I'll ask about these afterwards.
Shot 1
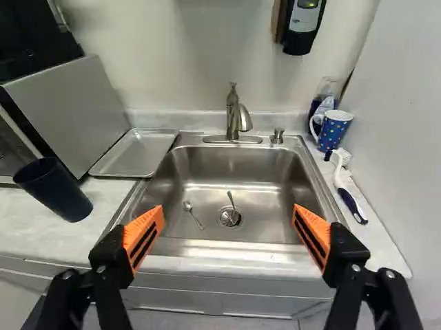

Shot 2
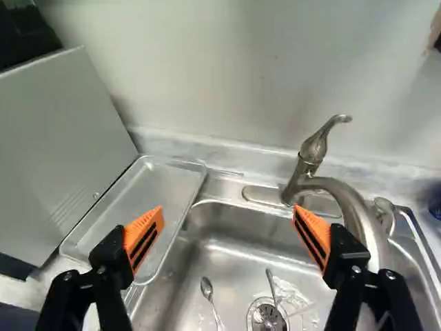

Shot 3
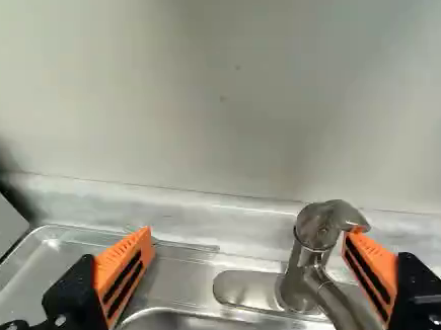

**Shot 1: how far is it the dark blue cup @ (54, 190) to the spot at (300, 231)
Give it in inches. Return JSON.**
{"value_in": 20}

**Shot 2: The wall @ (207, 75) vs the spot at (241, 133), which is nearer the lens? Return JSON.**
{"value": "wall @ (207, 75)"}

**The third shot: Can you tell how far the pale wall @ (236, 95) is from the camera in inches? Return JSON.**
{"value_in": 11}

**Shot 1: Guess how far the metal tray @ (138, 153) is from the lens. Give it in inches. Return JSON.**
{"value_in": 26}

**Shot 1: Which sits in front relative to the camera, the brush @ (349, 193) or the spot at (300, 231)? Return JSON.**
{"value": "spot at (300, 231)"}

